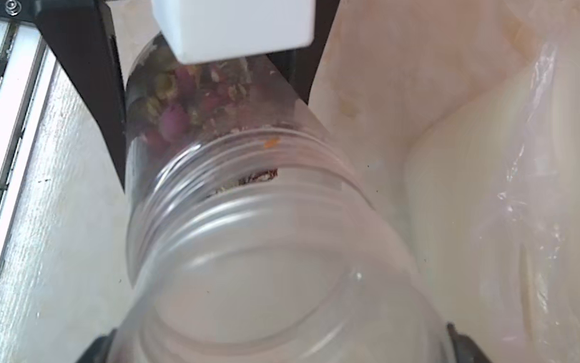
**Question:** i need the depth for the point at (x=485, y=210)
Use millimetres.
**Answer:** 235 millimetres

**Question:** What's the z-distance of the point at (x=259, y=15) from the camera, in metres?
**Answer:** 0.090 metres

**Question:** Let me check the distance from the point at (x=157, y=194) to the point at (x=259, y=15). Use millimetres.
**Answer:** 43 millimetres

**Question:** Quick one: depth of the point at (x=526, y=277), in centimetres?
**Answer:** 23.4 centimetres

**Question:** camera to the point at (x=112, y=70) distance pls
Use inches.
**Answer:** 5.8 inches

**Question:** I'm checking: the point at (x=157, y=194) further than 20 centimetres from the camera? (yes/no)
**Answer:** No

